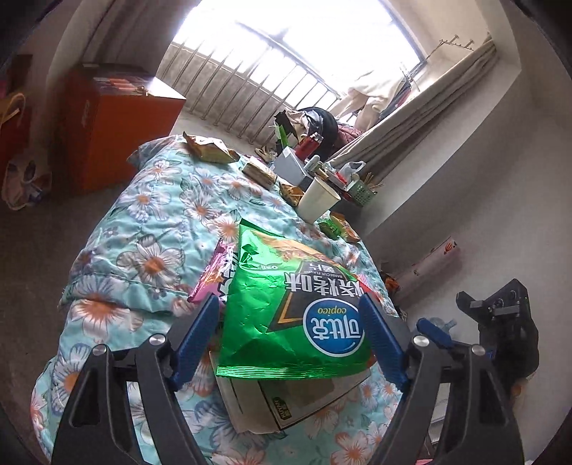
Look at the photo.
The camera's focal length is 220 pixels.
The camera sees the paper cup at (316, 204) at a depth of 17.5 in.
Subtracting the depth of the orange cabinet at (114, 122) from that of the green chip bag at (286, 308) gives -12.8 in.
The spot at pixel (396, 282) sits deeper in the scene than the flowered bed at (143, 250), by 51.0 in.
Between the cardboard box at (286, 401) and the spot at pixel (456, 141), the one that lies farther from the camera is the spot at pixel (456, 141).
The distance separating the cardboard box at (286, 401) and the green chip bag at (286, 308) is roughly 3.5 in.
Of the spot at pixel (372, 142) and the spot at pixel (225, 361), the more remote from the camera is the spot at pixel (372, 142).
